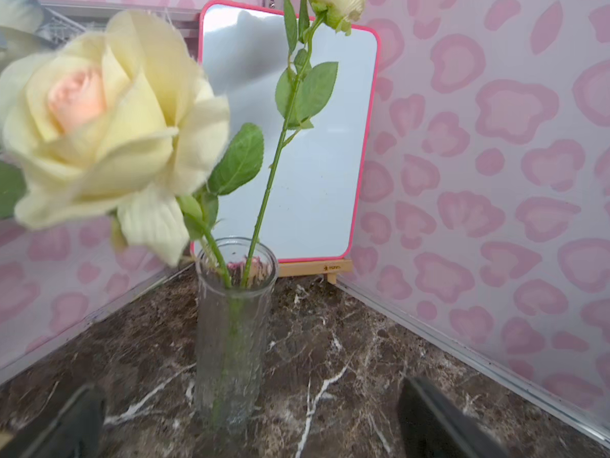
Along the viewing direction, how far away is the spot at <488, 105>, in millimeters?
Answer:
About 504 millimeters
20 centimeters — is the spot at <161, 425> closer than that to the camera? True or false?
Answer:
False
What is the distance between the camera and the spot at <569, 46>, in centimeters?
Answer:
About 44.3 centimeters
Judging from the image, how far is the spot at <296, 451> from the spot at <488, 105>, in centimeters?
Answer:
About 47.6 centimeters
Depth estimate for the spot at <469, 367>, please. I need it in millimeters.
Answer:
About 546 millimeters
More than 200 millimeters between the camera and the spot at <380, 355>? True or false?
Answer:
True
